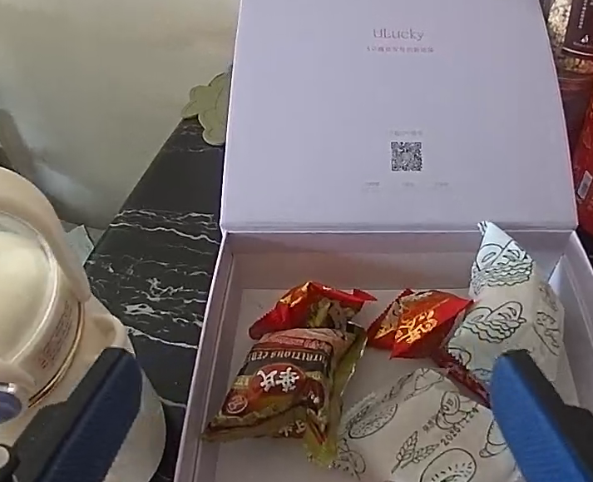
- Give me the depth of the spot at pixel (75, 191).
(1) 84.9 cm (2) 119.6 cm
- 1
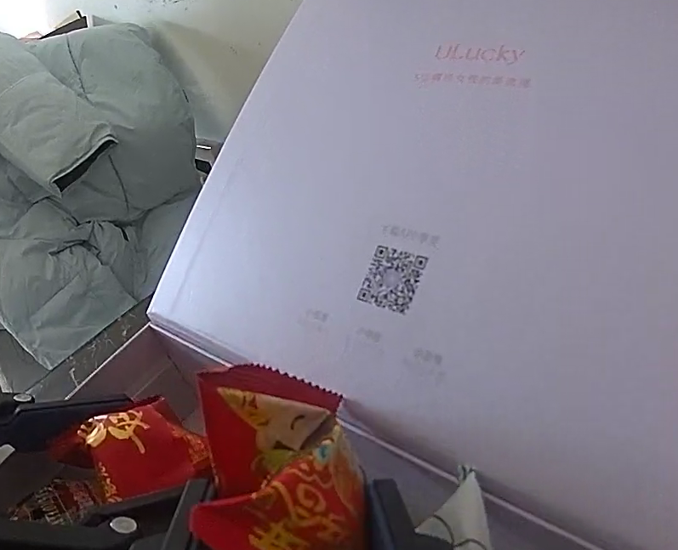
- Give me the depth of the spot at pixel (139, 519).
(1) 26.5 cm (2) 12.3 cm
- 2
